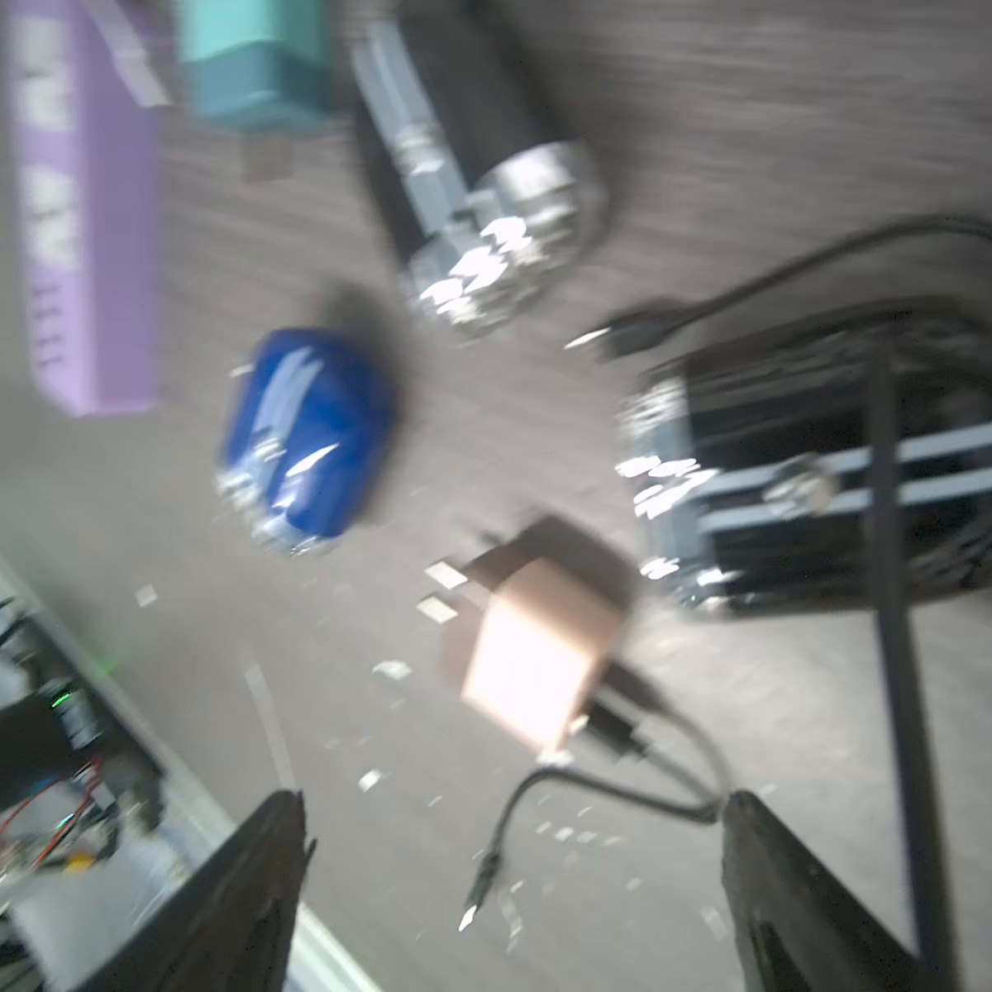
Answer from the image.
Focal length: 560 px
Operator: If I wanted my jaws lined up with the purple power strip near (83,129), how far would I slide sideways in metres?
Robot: 0.174m left.
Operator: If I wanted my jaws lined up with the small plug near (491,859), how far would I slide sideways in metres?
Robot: 0.015m left.
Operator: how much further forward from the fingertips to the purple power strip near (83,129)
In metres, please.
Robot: 0.188m.
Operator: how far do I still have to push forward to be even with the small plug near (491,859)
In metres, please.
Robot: 0.072m.
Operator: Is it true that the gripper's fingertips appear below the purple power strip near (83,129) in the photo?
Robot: Yes.
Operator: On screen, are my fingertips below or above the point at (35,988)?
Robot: Above.
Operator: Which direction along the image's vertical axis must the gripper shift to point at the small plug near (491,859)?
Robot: Down.
